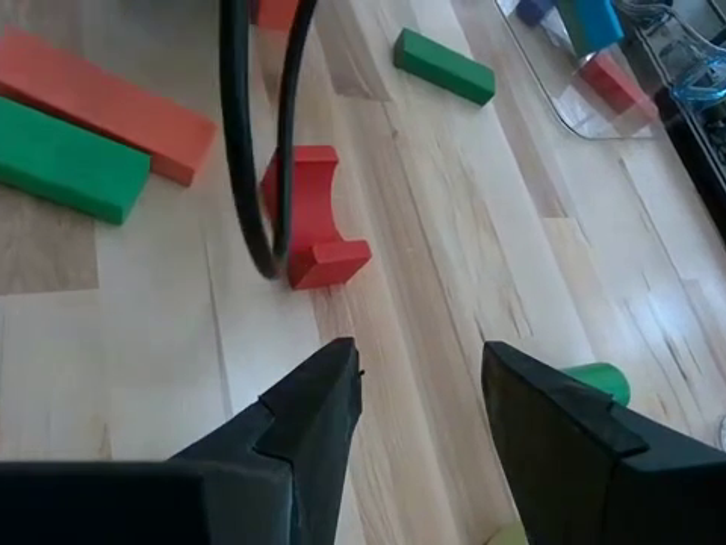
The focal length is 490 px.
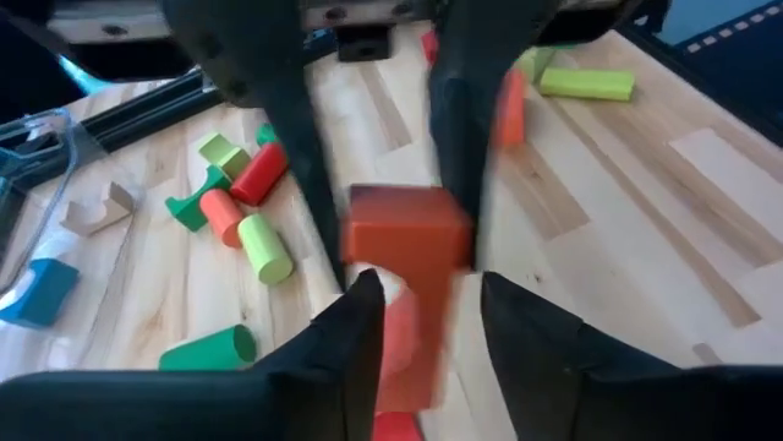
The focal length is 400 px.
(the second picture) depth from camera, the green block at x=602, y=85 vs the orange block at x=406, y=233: farther
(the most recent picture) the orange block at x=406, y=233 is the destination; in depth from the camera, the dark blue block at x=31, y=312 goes closer
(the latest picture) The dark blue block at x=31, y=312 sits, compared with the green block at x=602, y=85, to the left in the photo.
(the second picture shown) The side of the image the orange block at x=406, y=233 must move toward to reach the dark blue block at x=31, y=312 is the left.
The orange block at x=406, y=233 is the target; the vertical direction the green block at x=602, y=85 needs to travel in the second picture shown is down.
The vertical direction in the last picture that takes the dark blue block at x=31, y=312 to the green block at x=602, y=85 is up.
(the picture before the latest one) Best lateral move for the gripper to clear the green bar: left.
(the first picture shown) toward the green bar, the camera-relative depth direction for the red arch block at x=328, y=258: farther
